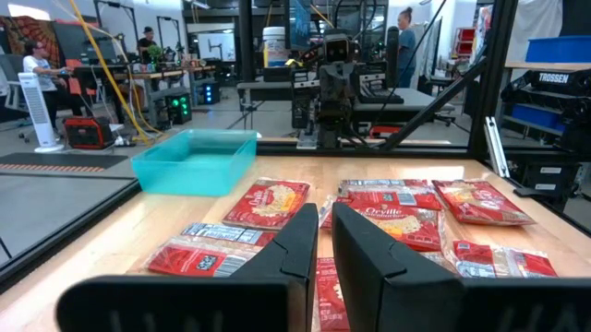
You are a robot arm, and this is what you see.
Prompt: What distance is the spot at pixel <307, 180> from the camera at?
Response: 615 millimeters or so.

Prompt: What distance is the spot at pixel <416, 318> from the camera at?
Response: 47 millimeters or so.

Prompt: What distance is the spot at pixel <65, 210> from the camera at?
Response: 2170 millimeters or so.

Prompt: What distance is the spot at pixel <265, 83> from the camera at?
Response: 1104 millimeters or so.

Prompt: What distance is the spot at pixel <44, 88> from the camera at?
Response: 3383 millimeters or so.

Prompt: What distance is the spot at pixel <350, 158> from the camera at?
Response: 745 millimeters or so.

